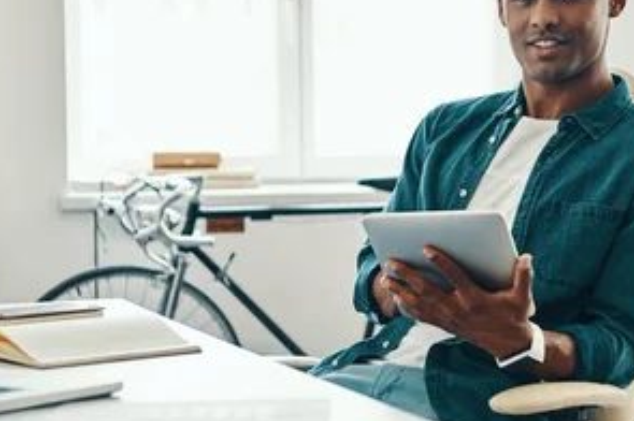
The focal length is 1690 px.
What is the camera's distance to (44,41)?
4865 mm

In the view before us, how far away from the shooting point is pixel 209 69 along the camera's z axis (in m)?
5.27

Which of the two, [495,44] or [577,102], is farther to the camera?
[495,44]

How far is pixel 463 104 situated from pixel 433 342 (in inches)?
18.9

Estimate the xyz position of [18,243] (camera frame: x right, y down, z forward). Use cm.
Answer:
(-85, 10, 489)

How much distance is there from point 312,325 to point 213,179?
55 cm

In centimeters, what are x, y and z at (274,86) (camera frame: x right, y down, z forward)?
(-13, -39, 533)

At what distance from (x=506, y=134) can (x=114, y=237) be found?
2560 mm

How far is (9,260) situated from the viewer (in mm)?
4883

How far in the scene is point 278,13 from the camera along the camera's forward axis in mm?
5289

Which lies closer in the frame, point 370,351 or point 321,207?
point 370,351

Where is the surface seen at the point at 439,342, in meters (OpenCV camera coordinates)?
(0.17, 0.18, 2.31)

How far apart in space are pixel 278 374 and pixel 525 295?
0.35 meters

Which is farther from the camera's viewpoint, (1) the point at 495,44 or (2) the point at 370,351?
(1) the point at 495,44

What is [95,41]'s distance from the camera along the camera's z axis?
5.17m

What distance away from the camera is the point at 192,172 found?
5034 mm

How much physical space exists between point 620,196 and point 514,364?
0.99ft

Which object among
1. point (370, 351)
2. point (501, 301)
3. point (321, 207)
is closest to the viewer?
point (501, 301)

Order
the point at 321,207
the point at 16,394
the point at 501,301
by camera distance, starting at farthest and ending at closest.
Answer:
the point at 321,207
the point at 501,301
the point at 16,394

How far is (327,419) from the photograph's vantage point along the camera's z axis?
1.57 metres

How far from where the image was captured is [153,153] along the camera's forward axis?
5.08 meters

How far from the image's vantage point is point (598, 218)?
232 cm

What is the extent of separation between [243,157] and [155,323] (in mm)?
3145
